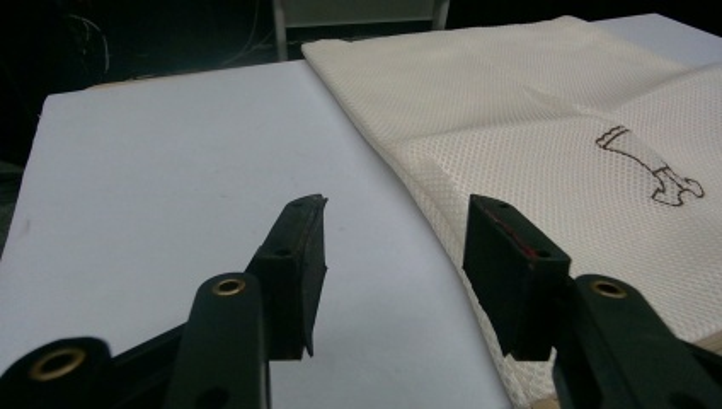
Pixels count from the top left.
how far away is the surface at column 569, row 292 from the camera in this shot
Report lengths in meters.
~0.071m
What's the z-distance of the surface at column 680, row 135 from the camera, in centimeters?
~31.1cm
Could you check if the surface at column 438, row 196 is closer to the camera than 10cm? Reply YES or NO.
NO
